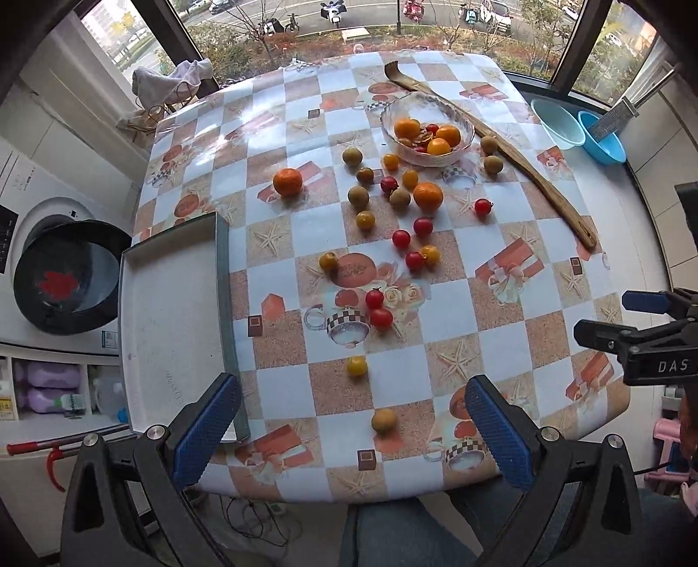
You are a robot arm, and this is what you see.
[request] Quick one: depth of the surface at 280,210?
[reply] 34.1 centimetres.
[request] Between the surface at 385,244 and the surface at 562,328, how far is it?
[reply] 26.0 centimetres.
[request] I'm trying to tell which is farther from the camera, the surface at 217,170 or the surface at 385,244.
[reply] The surface at 217,170.
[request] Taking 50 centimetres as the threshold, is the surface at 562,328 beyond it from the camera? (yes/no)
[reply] No.
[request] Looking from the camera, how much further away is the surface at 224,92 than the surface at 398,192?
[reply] 10.0 centimetres.
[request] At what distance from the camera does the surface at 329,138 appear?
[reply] 35.7 centimetres.
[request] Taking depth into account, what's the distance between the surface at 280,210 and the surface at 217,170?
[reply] 16.1 centimetres.
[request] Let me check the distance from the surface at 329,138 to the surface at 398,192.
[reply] 15.5 centimetres.
